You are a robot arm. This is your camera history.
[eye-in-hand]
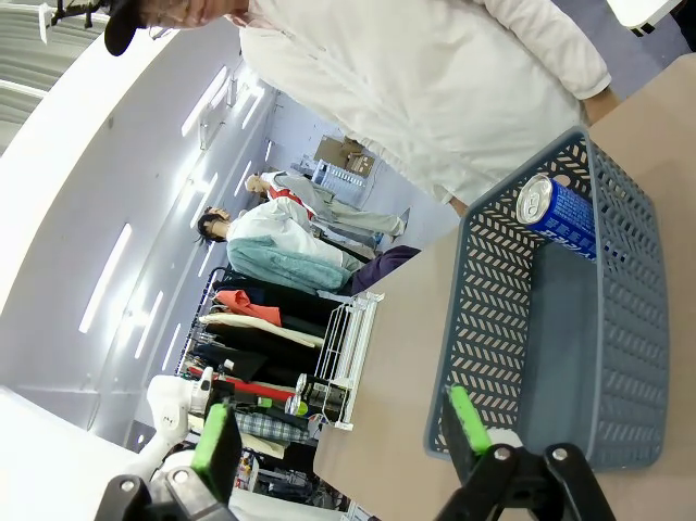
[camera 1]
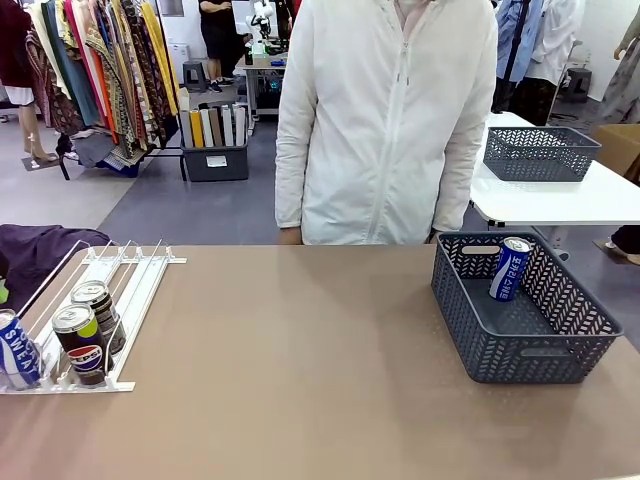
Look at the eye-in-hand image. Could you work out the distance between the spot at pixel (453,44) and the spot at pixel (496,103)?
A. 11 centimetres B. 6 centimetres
A
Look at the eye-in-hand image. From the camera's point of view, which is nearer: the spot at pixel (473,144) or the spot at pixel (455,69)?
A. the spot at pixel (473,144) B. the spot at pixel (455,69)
B
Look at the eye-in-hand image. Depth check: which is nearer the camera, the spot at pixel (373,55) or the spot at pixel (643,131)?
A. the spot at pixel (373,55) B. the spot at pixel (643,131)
B
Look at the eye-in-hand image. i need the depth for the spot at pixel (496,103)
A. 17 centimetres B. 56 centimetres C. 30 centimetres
B
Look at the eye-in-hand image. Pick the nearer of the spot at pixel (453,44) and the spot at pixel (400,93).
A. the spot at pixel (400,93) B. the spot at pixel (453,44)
B
